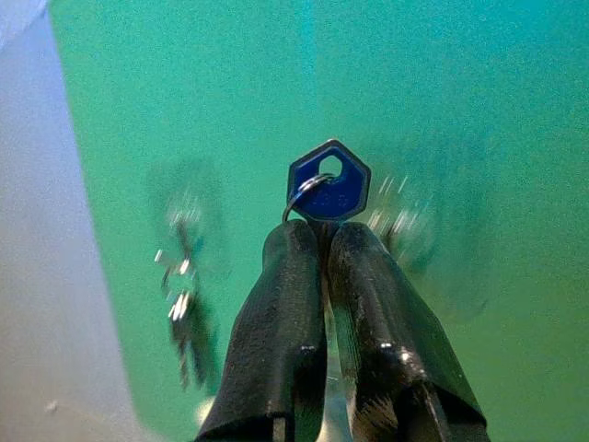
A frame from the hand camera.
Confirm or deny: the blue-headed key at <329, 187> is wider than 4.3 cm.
no

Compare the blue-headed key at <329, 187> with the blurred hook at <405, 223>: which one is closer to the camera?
It looks like the blue-headed key is nearer.

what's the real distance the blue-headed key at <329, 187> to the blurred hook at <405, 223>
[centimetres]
Just about 3.4 cm.

